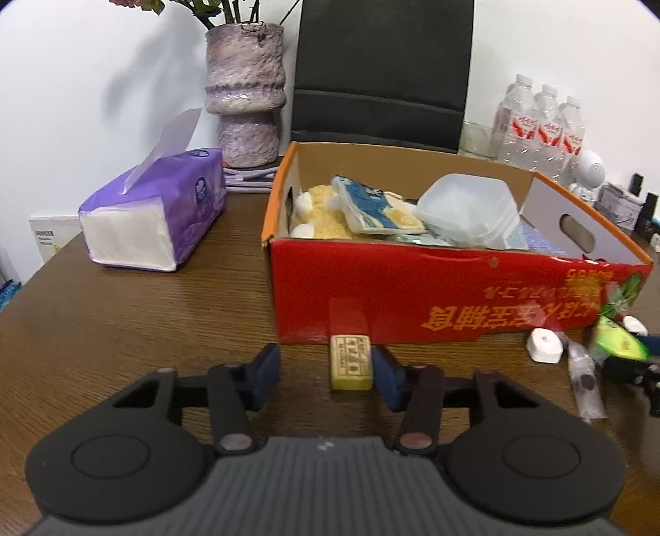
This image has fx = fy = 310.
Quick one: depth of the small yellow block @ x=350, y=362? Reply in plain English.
I'd estimate 160 millimetres.
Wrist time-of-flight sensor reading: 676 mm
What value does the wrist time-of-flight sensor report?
The wrist time-of-flight sensor reports 676 mm.
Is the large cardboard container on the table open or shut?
Open at the top.
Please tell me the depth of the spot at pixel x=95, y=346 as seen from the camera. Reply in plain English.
Maybe 164 millimetres.
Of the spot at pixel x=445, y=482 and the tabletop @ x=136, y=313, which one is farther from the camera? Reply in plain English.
The tabletop @ x=136, y=313 sits farther back.
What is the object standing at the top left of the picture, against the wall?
It is a textured vase holding flower stems.
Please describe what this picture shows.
A two-fingered gripper is positioned around a small yellow block on a dark wooden table, with a red box of assorted items, a purple pack of tissues, a vase and bottles of water beyond it.
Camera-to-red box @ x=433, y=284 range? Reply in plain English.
It's roughly 153 millimetres from the lens.
